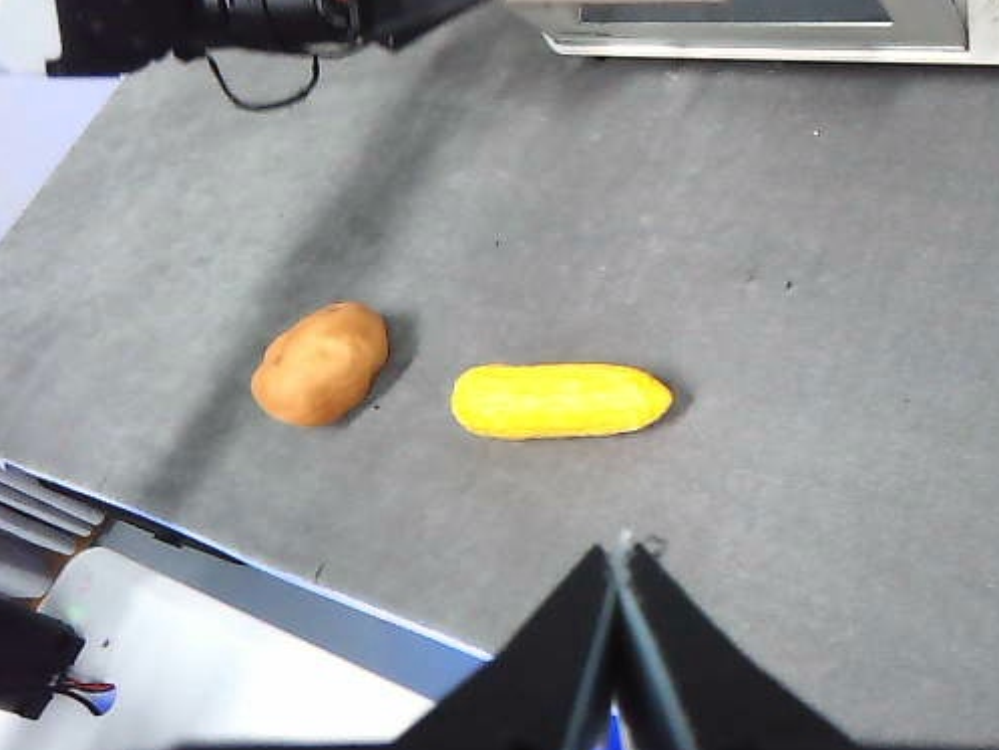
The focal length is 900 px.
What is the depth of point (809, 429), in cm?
48.4
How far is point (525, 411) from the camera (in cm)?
51.0
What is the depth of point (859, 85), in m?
0.585
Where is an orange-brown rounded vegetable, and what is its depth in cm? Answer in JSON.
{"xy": [316, 372], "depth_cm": 56.8}
